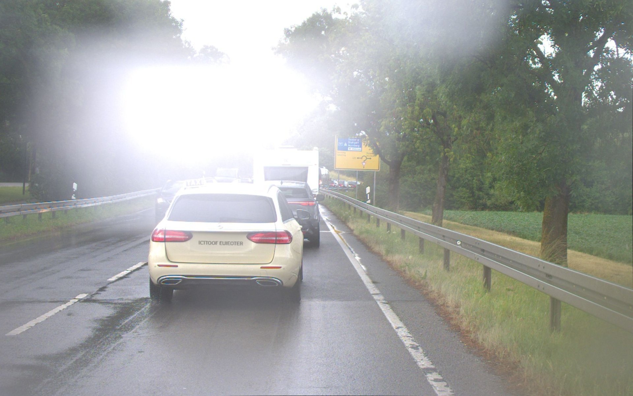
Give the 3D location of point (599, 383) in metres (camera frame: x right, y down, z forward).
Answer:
(1.93, 1.28, 7.66)

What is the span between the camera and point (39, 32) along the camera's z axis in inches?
1688

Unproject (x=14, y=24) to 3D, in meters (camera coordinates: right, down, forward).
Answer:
(-11.59, -6.50, 43.63)

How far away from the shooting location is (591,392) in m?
7.49

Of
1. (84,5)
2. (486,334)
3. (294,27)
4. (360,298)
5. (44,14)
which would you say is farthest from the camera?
(294,27)

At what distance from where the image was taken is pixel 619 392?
7277 millimetres

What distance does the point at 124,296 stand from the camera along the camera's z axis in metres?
14.3

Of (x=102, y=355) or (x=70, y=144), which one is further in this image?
(x=70, y=144)

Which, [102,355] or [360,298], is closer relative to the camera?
[102,355]

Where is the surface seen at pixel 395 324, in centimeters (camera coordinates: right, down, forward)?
(85, 136, 1187)

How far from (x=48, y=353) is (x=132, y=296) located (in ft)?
15.0

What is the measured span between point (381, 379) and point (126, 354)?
2345 millimetres

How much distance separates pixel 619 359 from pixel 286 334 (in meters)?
3.54

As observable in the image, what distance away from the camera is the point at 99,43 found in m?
51.6

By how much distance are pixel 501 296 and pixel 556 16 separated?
7498 millimetres

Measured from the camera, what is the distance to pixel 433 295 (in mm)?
14869

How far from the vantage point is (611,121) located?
66.8ft

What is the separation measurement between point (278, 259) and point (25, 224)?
61.4 ft

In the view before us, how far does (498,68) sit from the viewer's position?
23.5 metres

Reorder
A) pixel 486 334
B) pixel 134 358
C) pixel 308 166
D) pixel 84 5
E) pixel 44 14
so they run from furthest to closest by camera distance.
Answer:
pixel 84 5 → pixel 44 14 → pixel 308 166 → pixel 486 334 → pixel 134 358

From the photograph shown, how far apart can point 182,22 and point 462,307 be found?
176 feet

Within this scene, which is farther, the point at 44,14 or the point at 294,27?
the point at 294,27

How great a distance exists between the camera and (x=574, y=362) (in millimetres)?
8700
